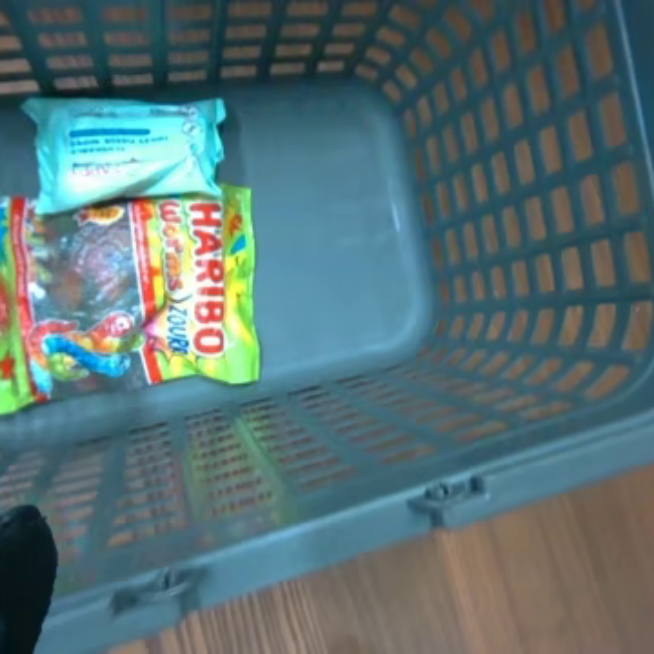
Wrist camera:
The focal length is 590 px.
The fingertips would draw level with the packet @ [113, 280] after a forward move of 28.3 centimeters.
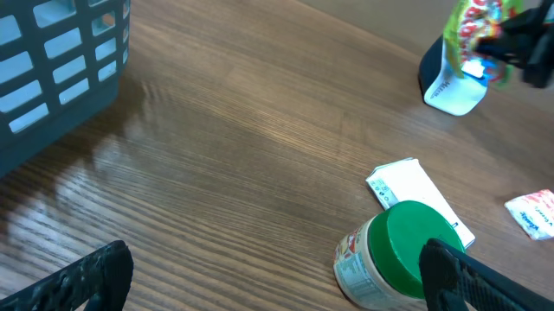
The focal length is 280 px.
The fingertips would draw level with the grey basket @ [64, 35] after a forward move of 11.9 centimeters.
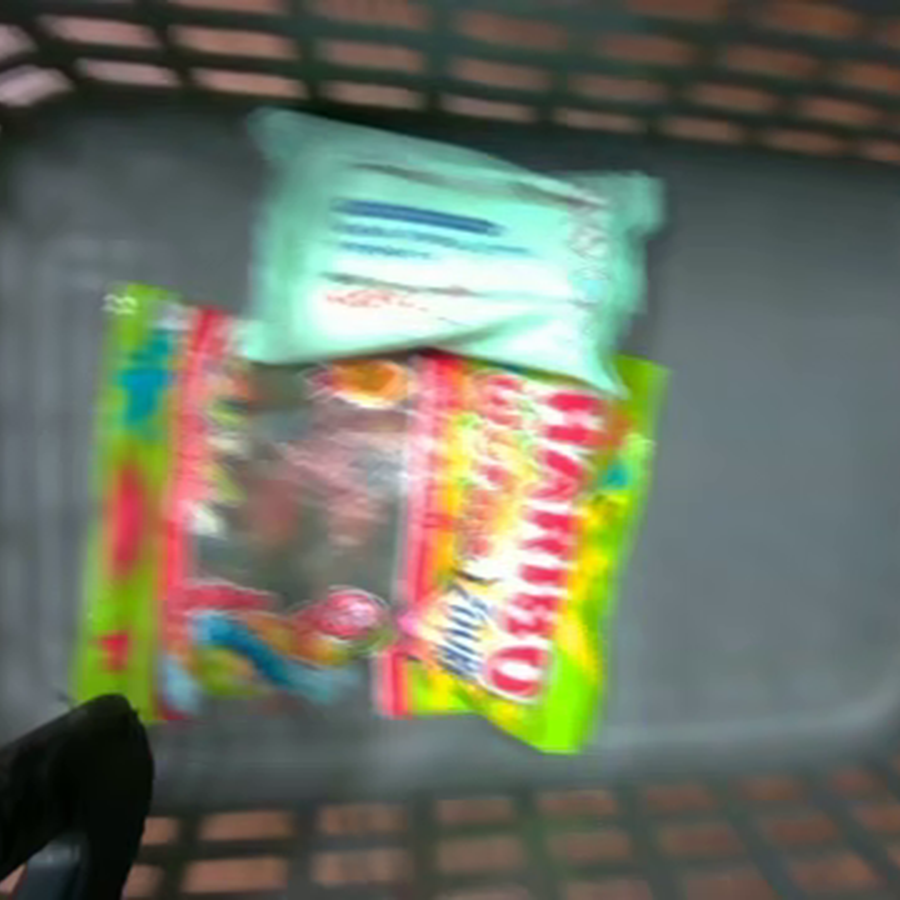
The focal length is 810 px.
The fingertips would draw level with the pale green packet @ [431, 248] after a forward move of 17.5 centimeters.
